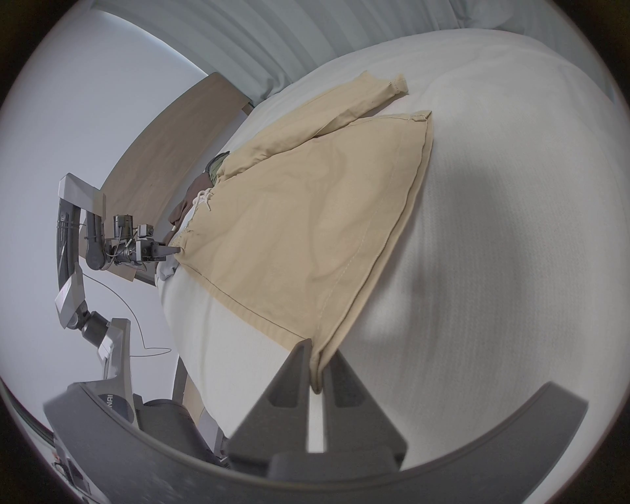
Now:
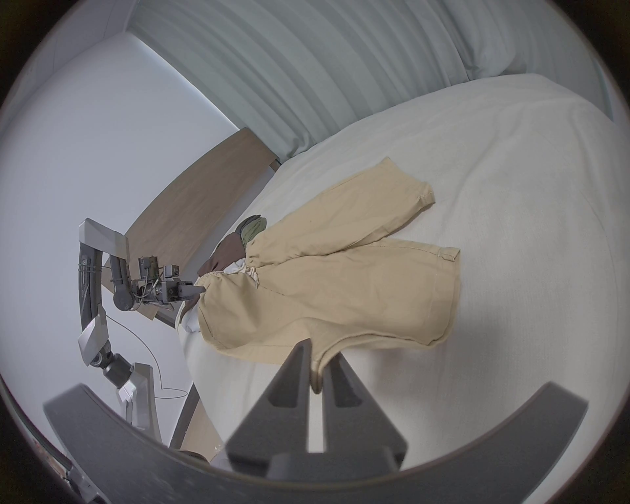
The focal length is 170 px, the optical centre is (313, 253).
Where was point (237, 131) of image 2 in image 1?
[206, 76]
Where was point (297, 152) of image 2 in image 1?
[272, 93]
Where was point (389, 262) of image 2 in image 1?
[353, 135]
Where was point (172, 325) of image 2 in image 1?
[152, 283]
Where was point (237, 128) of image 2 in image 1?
[206, 74]
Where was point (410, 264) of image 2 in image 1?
[376, 131]
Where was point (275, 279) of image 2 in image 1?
[236, 190]
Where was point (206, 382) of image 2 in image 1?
[176, 320]
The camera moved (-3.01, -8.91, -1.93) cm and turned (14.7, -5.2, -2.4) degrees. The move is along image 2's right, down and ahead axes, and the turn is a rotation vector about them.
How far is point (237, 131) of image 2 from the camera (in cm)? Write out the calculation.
Match in image 1: (206, 76)
Lens distortion: too large to triangulate
Estimated depth ≈ 118.0 cm
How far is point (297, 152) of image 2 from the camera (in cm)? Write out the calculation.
Match in image 1: (272, 93)
Lens distortion: too large to triangulate
Estimated depth ≈ 125.6 cm
